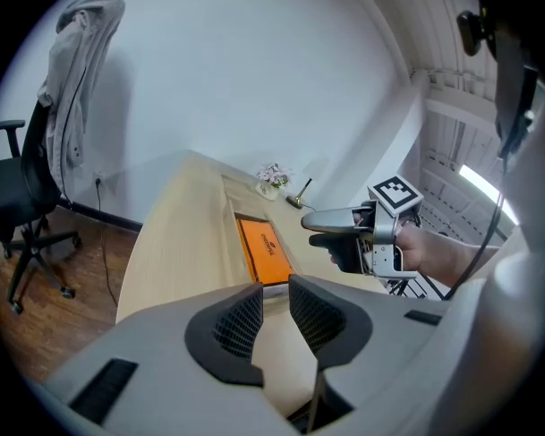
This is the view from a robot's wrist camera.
Input: What is the depth value of the orange tissue pack at 267,250?
Output: 23.2 centimetres
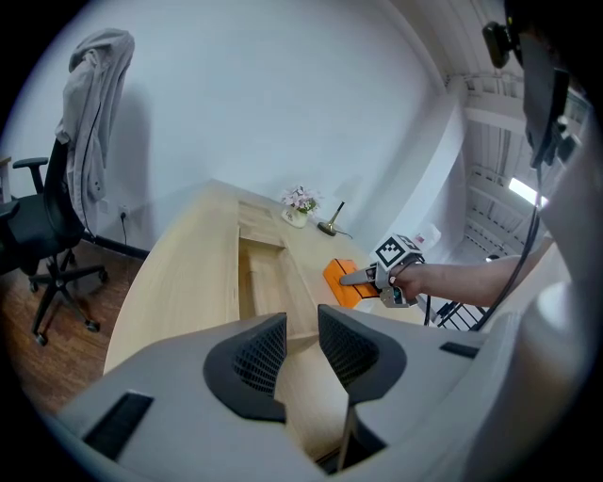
Input: What is the depth value of the tissue pack at 336,286?
Output: 38.3 centimetres
